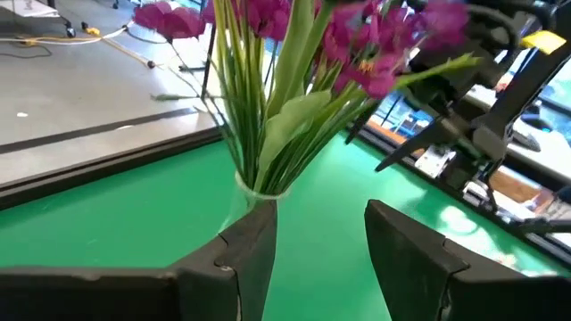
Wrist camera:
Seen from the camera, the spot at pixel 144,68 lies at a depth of 99.3 in.
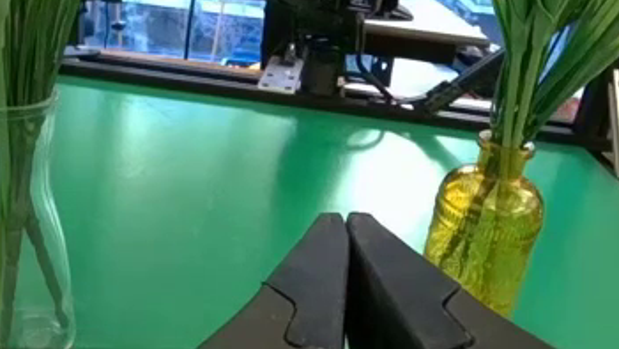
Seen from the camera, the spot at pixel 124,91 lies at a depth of 29.4 in.
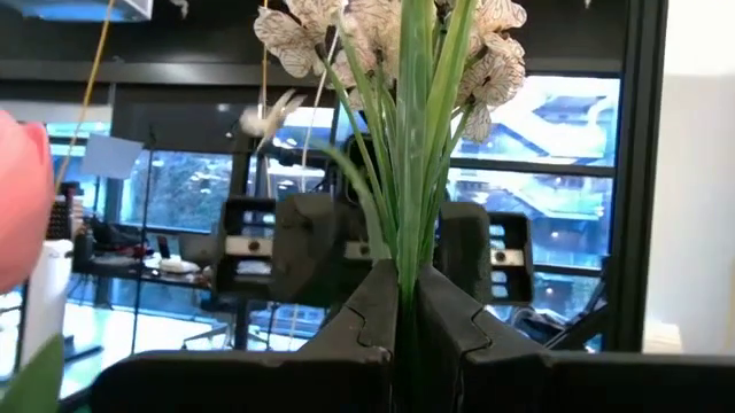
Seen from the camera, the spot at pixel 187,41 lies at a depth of 126.0 in.
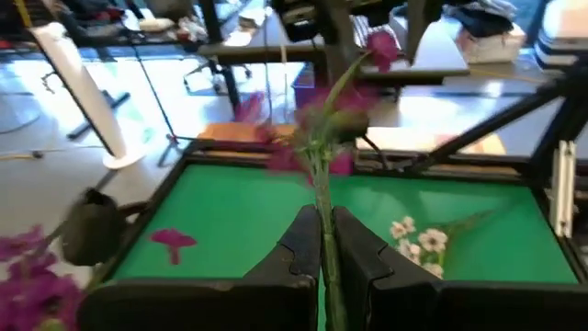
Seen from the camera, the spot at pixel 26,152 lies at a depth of 91.9 in.
